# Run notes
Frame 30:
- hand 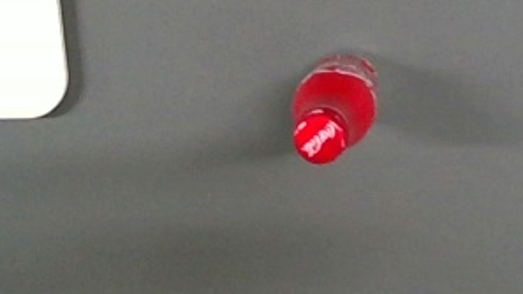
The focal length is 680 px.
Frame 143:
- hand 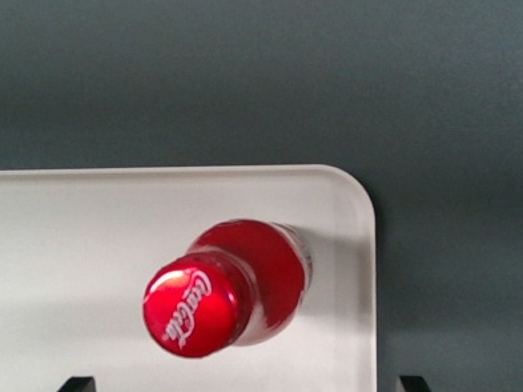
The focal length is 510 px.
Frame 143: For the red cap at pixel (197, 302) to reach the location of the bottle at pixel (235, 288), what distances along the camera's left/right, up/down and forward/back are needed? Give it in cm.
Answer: Right: 1.2 cm; up: 0.4 cm; forward: 0.3 cm
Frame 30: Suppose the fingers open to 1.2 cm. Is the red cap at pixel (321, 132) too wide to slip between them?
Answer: Yes
